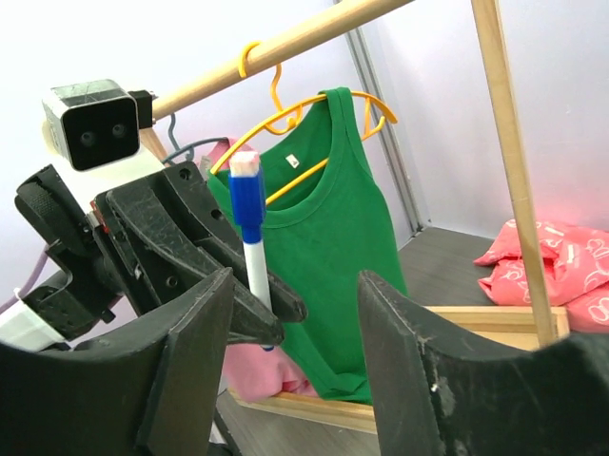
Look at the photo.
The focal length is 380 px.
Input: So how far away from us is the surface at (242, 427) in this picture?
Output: Looking through the camera, the surface at (242, 427) is about 70.5cm away.
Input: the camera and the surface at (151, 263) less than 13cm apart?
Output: No.
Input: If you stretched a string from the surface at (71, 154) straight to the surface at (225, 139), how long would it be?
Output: The vector from the surface at (71, 154) to the surface at (225, 139) has a length of 49.6cm.
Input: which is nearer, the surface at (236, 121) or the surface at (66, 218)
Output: From the camera's viewpoint, the closer of the surface at (236, 121) and the surface at (66, 218) is the surface at (66, 218).
